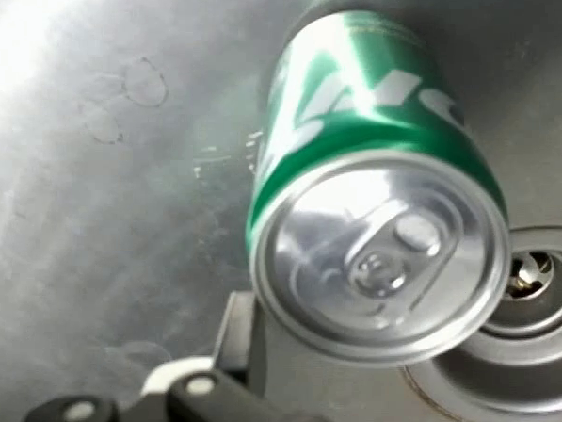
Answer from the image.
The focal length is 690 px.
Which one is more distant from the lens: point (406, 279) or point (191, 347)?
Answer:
Point (191, 347)
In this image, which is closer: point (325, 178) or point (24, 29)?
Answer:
Point (325, 178)
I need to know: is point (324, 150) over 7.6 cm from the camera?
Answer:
Yes
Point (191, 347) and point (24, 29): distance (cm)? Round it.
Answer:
Approx. 14 cm
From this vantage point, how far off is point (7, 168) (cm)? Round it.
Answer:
Approx. 26 cm
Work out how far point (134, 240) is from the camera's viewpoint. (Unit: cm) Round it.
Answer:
Approx. 28 cm
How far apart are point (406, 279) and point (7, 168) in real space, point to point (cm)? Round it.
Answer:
Approx. 18 cm
